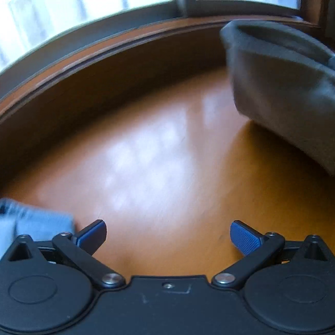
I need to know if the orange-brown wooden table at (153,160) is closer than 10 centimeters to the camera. No
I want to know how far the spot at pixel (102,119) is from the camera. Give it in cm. Approximately 28.0 centimeters
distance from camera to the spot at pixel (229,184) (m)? Approximately 0.185 meters
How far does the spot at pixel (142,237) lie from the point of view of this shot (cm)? Approximately 16.5 centimeters
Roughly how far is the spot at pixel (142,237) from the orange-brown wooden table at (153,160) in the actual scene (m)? Approximately 0.088 meters
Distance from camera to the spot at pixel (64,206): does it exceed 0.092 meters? Yes
